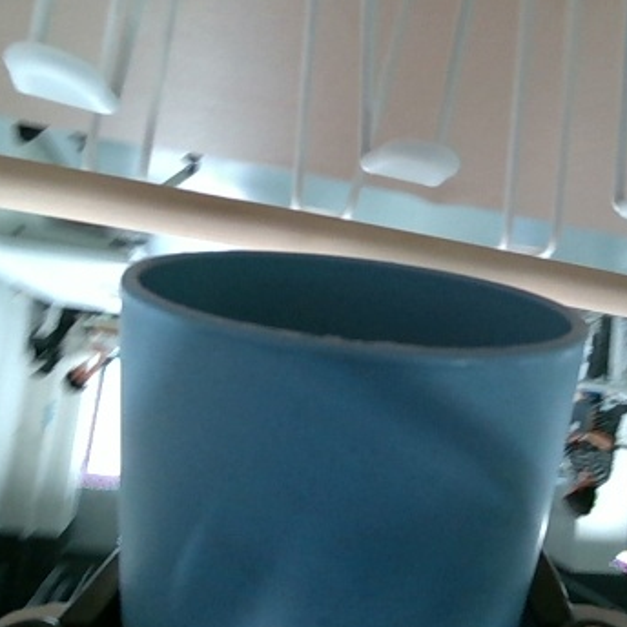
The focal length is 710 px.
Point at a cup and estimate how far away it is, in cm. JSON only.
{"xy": [336, 476], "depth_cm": 8.5}
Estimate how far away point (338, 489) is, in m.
0.086
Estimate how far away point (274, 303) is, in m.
0.143
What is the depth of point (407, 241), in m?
0.204
